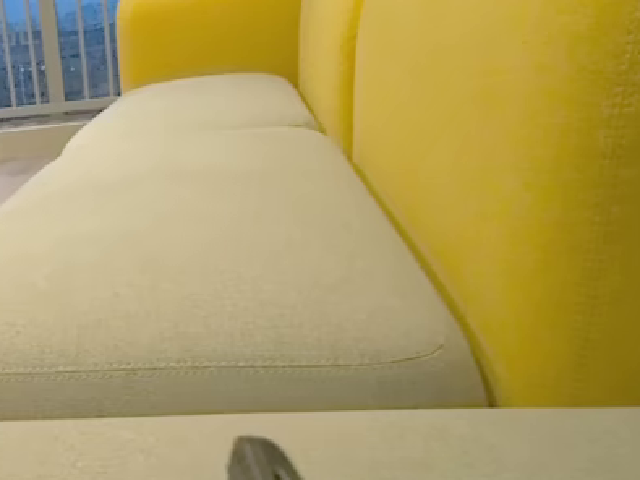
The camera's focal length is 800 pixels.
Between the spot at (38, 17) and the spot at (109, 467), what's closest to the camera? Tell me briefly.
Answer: The closer one is the spot at (109, 467).
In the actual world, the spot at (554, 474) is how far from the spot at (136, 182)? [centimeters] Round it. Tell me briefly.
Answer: They're about 79 centimeters apart.
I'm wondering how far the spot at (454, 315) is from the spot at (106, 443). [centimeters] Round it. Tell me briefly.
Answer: They're about 41 centimeters apart.
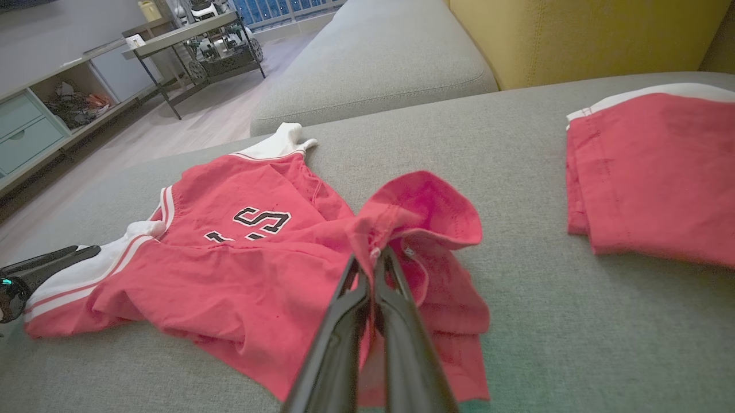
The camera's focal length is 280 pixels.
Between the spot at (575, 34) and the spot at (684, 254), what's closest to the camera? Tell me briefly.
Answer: The closer one is the spot at (684, 254).
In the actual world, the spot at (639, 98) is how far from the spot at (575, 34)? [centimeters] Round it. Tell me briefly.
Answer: They're about 29 centimeters apart.
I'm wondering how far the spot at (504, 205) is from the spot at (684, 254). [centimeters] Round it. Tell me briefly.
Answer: They're about 10 centimeters apart.
